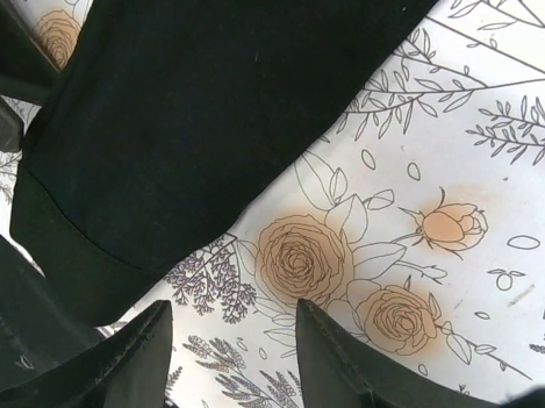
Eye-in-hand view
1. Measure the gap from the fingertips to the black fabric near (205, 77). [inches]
roughly 3 inches
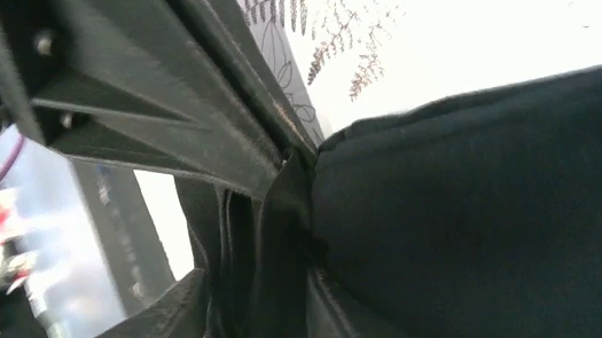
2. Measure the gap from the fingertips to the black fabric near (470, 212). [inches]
roughly 3 inches
